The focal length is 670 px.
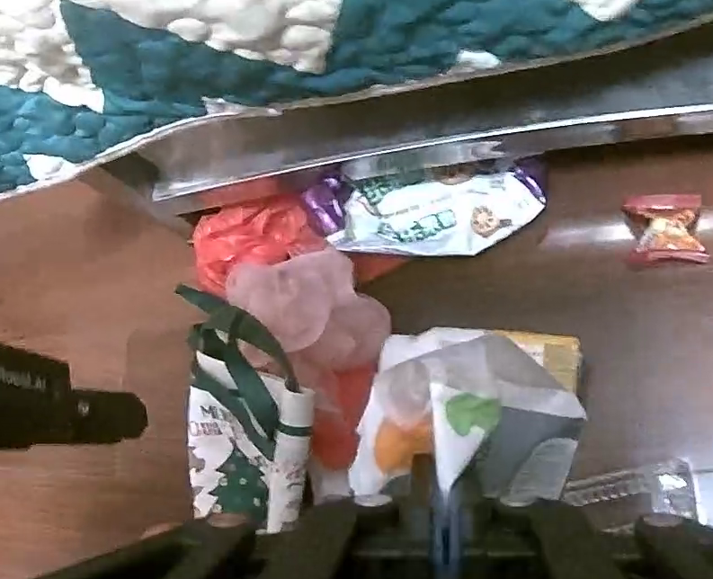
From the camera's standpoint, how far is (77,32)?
0.279 m

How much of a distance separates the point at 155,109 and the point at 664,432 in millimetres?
375

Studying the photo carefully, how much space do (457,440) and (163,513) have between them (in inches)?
19.69

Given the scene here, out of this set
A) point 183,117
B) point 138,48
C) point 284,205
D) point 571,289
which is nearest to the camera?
point 138,48

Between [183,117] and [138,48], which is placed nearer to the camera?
[138,48]

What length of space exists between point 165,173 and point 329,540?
17.80 inches

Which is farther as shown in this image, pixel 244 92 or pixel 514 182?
pixel 514 182

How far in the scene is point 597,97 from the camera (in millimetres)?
372

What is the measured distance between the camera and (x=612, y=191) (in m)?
0.458

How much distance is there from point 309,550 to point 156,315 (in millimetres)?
555

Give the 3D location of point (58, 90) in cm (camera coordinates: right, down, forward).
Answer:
(-17.4, -11.4, 34.7)

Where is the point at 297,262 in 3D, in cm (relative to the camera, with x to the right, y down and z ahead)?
(-4.2, -2.0, 47.7)

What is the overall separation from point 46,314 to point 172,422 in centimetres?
22.8

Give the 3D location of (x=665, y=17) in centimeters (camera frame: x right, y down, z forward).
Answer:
(13.7, -12.6, 26.4)

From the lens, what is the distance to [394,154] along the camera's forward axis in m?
0.426

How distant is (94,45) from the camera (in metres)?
0.290

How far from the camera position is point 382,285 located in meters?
0.512

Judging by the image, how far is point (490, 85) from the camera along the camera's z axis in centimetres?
39.9

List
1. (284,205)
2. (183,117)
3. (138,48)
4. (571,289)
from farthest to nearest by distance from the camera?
1. (284,205)
2. (571,289)
3. (183,117)
4. (138,48)

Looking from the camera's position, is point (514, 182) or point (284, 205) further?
point (284, 205)

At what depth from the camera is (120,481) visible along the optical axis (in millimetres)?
576

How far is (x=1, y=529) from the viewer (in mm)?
635

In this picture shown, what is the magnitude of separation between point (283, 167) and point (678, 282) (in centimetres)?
28.3
